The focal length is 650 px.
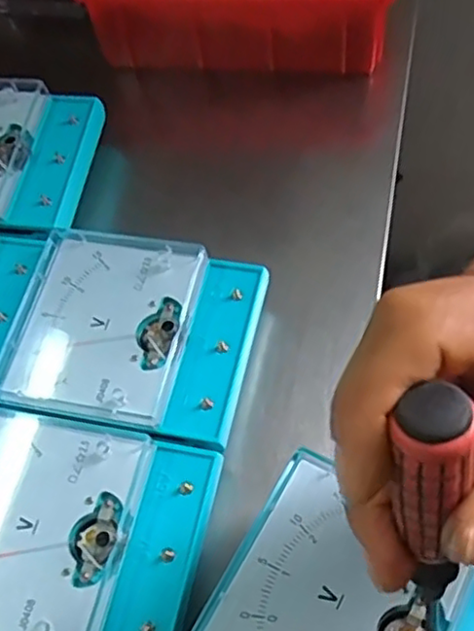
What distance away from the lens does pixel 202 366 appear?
318 mm

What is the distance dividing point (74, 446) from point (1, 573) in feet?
0.199

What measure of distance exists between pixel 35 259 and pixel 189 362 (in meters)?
0.107

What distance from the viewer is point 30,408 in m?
0.307

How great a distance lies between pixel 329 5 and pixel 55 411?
285 millimetres

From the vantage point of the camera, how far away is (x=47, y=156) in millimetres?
395

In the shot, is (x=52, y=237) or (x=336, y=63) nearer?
(x=52, y=237)

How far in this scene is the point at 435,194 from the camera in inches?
34.16

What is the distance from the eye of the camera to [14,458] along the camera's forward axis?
0.298 m

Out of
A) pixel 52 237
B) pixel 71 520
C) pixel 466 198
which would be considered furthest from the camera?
pixel 466 198

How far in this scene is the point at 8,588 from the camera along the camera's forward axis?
267 millimetres

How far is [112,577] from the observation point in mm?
268

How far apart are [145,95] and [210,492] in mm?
300

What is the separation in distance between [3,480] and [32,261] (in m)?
0.122

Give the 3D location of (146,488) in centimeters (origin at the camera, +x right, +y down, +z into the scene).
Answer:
(-4.0, 7.8, 28.7)

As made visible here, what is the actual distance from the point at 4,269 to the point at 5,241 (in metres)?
0.018

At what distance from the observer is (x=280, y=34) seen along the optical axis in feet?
1.402

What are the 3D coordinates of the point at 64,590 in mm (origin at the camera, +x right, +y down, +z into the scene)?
(-72, 115, 265)

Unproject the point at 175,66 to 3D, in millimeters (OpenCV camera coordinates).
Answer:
(-40, -164, 460)

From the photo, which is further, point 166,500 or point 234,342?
point 234,342

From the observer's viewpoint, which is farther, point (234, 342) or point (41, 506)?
point (234, 342)

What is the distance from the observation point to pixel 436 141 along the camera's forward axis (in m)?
0.831

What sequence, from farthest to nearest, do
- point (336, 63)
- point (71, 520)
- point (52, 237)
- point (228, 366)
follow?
1. point (336, 63)
2. point (52, 237)
3. point (228, 366)
4. point (71, 520)
